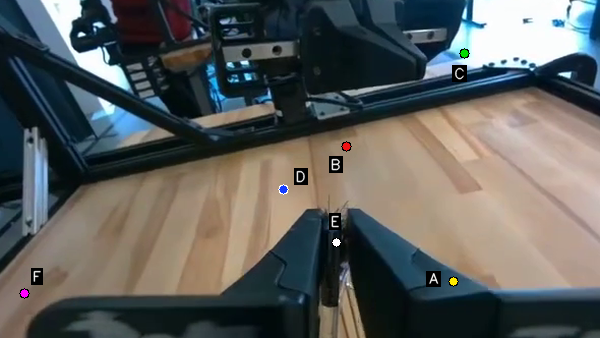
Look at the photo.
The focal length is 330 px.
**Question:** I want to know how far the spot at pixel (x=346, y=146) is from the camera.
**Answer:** 456 mm.

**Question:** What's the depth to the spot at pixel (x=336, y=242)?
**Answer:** 97 mm.

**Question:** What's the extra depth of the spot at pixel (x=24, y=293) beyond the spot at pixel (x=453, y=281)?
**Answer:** 281 mm.

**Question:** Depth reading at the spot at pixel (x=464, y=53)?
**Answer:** 2942 mm.

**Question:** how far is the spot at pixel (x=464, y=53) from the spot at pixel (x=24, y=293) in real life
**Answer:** 3363 mm.

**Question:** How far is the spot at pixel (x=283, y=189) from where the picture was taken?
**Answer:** 400 mm.

